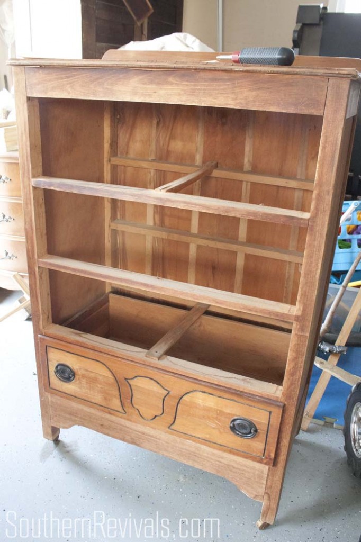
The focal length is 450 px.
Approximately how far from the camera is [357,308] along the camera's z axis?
1.79m

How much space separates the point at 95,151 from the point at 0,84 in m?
1.77

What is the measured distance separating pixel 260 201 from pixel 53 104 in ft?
2.70

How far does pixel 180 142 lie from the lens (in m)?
1.80

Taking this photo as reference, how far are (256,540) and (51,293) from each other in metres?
1.12

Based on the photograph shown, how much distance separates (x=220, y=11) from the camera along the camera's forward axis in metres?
3.94

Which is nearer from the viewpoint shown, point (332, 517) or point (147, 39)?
point (332, 517)

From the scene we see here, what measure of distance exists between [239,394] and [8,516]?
887 mm

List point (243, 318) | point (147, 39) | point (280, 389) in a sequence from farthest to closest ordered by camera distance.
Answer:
1. point (147, 39)
2. point (243, 318)
3. point (280, 389)

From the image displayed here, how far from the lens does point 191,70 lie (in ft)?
3.78

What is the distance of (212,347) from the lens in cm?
200

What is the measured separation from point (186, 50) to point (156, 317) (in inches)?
44.4

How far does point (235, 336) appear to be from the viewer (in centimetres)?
194

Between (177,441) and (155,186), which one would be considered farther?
(155,186)

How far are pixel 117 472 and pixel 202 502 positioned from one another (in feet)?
1.12

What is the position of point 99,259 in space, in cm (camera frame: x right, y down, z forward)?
(-36, -5, 202)

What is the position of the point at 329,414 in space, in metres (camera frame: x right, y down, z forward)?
(0.69, 0.66, 2.09)

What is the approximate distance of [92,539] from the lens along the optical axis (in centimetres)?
147

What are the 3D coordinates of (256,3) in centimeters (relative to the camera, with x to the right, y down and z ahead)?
(66, -232, 395)

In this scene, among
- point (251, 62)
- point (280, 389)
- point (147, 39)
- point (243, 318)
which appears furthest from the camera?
point (147, 39)

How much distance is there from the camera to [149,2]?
3.19m

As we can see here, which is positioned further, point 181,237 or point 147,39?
point 147,39

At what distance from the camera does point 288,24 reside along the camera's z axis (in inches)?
154
